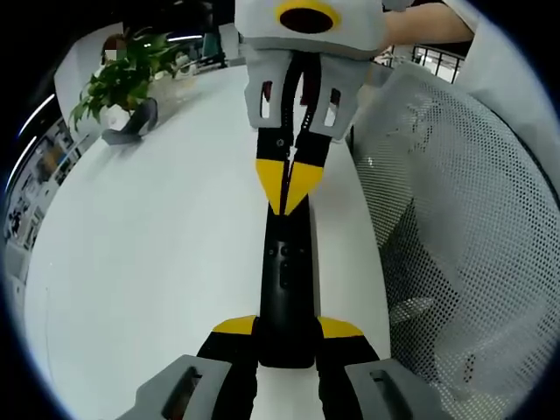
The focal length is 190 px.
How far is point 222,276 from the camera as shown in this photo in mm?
143

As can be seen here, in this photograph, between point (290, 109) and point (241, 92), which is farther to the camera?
point (241, 92)

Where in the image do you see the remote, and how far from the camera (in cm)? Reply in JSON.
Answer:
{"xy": [286, 297], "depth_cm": 12.2}

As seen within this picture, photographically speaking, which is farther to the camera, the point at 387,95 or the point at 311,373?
the point at 387,95

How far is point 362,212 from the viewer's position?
177mm

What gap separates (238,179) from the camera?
204 mm

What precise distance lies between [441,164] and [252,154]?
0.759ft

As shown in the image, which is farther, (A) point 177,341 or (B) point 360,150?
(B) point 360,150

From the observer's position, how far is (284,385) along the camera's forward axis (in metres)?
0.096

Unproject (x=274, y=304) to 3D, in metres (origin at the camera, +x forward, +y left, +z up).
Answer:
(0.120, 0.011, -0.054)

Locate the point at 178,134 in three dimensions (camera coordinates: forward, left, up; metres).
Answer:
(0.291, 0.224, 0.185)

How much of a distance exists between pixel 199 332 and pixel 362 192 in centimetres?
20.8

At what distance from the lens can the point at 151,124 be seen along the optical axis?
32.2 centimetres

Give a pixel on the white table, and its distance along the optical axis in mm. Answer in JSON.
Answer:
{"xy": [157, 253], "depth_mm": 153}

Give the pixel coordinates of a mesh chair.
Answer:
(454, 227)

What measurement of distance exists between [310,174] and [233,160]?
144 mm

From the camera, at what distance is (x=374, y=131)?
0.217 meters

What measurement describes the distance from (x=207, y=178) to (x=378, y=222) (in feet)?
0.719

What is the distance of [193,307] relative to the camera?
12.7 centimetres

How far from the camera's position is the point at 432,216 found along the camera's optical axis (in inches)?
5.91
